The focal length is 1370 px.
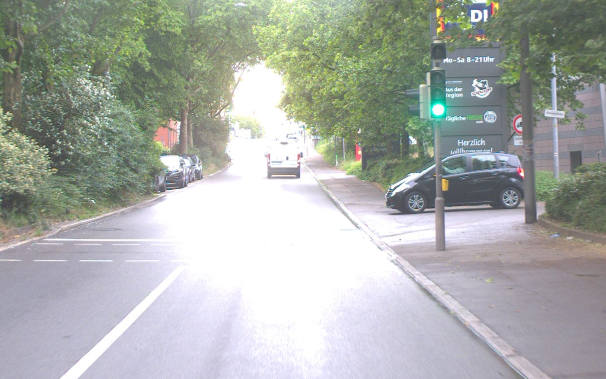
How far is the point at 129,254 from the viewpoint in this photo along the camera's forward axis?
73.7ft

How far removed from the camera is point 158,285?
17021mm

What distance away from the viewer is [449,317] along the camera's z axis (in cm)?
1397

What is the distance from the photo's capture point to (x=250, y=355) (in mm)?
10910

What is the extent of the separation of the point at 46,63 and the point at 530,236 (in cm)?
1499

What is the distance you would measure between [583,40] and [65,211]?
13.1 metres

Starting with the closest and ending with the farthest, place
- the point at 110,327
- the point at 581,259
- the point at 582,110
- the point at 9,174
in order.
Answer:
the point at 110,327 → the point at 581,259 → the point at 9,174 → the point at 582,110

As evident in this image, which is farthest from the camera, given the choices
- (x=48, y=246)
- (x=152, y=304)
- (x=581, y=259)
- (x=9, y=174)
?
(x=9, y=174)

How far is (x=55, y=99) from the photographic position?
114 ft

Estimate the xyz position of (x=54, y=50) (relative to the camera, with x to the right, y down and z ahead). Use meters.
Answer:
(-6.27, -3.49, 34.59)

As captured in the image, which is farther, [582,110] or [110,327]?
[582,110]

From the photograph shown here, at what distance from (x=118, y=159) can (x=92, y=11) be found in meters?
6.07

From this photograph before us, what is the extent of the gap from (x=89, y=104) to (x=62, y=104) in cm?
81

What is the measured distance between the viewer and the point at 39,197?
98.8ft

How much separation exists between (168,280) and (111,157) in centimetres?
1985

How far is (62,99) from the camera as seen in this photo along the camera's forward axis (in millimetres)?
34640

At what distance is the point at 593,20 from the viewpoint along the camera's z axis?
2315cm

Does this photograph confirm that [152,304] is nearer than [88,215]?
Yes

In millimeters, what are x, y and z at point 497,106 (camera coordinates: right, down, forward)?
(6201, -2636, 43636)

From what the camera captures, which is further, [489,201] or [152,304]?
[489,201]

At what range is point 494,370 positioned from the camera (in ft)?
34.2

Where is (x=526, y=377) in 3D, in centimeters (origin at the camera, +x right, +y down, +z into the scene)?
(163, 137, 1007)

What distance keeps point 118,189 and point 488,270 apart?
66.9 ft
